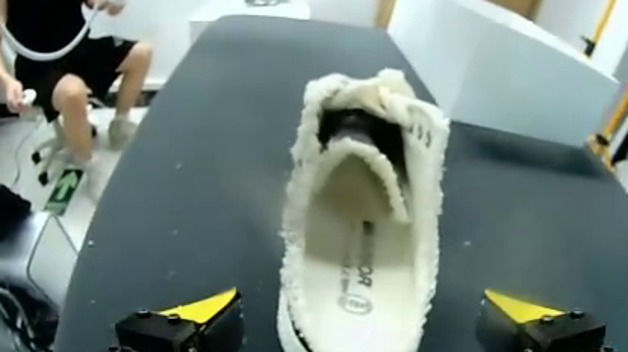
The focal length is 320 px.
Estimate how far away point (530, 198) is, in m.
0.312
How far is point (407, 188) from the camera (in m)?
0.188
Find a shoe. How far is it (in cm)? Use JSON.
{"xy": [365, 198], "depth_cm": 20.4}
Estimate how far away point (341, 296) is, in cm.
15.6
